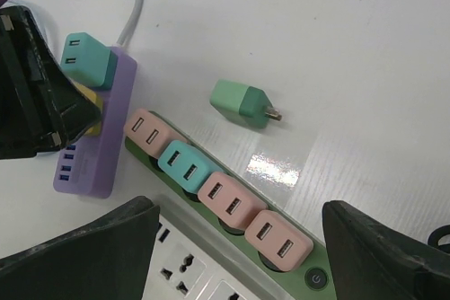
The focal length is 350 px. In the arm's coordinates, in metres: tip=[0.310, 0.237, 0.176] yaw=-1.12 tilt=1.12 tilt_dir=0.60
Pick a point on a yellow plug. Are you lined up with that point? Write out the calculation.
Yellow plug: at (90, 94)
Where the gripper would land if lowered straight down: (280, 219)
Offset right in the image: about -0.181 m
Offset up in the image: about 0.119 m
Image right, in the arm's axes = (cos(yaw), sin(yaw)) = (cos(-1.12), sin(-1.12)) = (0.436, -0.900)
Image up, in the arm's axes = (-sin(yaw), cos(yaw)) = (0.900, 0.436)
Move = offset right * image right + offset up * image up = -0.181 * (0.436, -0.900) + 0.119 * (0.900, 0.436) = (0.028, 0.215) m
New position = tip + move = (0.310, 0.237) + (0.028, 0.215) = (0.338, 0.452) m
Distance to move = sqrt(0.028^2 + 0.215^2) = 0.217 m
Lined up (within 0.02 m)? 0.217 >= 0.02, so no
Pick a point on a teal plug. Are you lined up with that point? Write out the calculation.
Teal plug: at (245, 105)
Where the gripper would land if lowered straight down: (280, 219)
Offset right in the image: about -0.035 m
Offset up in the image: about 0.098 m
Image right, in the arm's axes = (cos(yaw), sin(yaw)) = (cos(-1.12), sin(-1.12)) = (0.436, -0.900)
Image up, in the arm's axes = (-sin(yaw), cos(yaw)) = (0.900, 0.436)
Move = offset right * image right + offset up * image up = -0.035 * (0.436, -0.900) + 0.098 * (0.900, 0.436) = (0.073, 0.074) m
New position = tip + move = (0.310, 0.237) + (0.073, 0.074) = (0.383, 0.311) m
Distance to move = sqrt(0.073^2 + 0.074^2) = 0.104 m
Lined up (within 0.02 m)? 0.104 >= 0.02, so no
